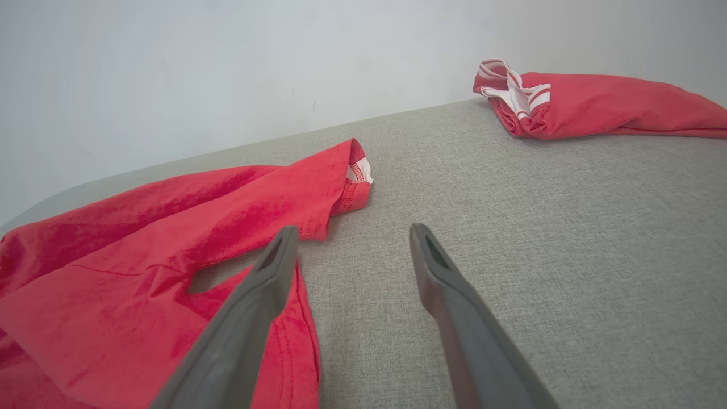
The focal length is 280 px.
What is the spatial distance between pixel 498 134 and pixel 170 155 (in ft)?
2.267

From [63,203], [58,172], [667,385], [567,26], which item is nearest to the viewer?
[667,385]

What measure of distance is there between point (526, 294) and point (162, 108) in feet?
2.398

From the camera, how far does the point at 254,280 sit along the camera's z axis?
0.271 feet

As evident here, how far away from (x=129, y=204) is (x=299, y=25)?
0.449m

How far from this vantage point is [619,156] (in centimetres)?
22.9

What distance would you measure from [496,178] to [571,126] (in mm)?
93

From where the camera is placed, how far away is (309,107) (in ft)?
1.933

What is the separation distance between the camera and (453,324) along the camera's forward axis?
0.231 feet

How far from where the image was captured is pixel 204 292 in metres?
0.198

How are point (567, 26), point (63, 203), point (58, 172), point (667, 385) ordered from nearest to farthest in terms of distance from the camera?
point (667, 385) → point (63, 203) → point (567, 26) → point (58, 172)

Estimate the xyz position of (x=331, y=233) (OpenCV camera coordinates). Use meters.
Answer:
(-0.024, 0.006, 0.214)

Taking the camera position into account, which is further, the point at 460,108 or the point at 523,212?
the point at 460,108

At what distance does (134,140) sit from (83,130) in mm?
113

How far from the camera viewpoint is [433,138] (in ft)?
1.016

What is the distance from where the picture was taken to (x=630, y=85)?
275 mm

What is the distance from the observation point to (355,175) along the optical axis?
244mm

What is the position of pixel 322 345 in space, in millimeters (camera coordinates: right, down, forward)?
(-22, 64, 150)

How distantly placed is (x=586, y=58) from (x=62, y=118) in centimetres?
111.3

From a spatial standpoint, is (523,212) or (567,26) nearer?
(523,212)

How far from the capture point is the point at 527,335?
13.6 cm

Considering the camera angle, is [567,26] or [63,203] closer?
[63,203]

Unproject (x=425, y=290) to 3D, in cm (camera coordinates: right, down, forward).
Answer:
(2.0, 2.1, 9.0)
